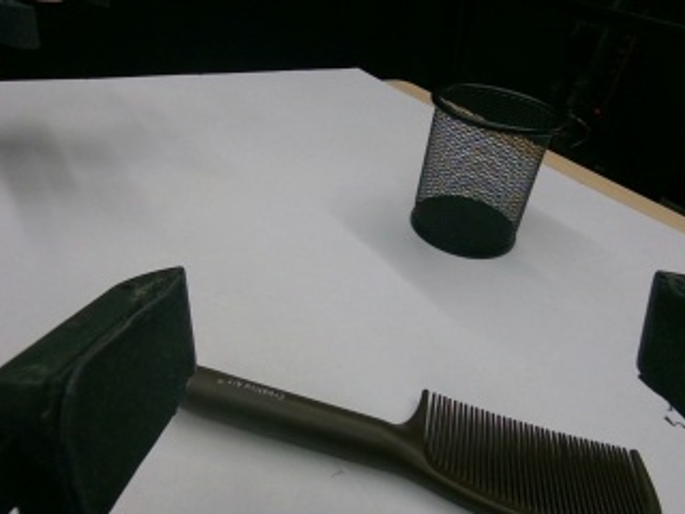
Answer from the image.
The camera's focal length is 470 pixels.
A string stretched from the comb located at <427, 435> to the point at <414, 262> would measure 14.2cm.
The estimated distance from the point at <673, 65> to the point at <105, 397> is 186.8cm.
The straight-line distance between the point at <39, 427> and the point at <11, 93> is 55.4cm.
